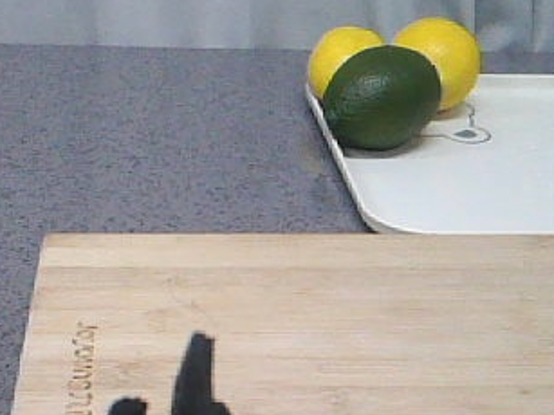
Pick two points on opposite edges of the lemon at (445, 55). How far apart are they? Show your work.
Actual size: about 6.3 cm
Edges: (421, 20), (468, 90)
Size in the image = sqrt((468 - 421)^2 + (90 - 20)^2) = 84 px
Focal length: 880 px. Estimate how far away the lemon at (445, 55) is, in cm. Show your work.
Distance from the camera = focal length * actual size / size in the image = 880 * 6.3 / 84 = 66.0 cm
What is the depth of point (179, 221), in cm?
51.3
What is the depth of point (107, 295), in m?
0.412
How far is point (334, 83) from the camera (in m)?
0.588
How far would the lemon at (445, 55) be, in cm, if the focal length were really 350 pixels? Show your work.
Distance from the camera = focal length * actual size / size in the image = 350 * 6.3 / 84 = 26.2 cm
